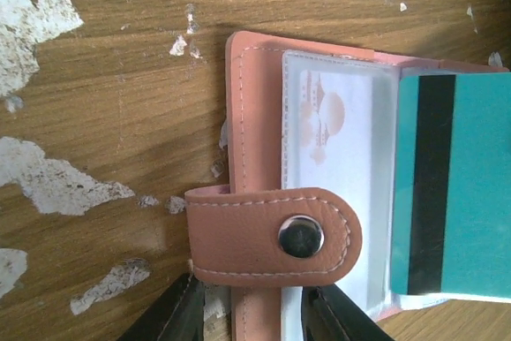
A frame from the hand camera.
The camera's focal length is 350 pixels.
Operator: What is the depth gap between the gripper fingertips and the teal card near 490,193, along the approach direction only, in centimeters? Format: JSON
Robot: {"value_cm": 3.5}
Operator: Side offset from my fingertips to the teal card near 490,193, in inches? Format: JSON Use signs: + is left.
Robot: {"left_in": -3.3}
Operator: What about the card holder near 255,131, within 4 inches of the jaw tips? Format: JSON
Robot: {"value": true}
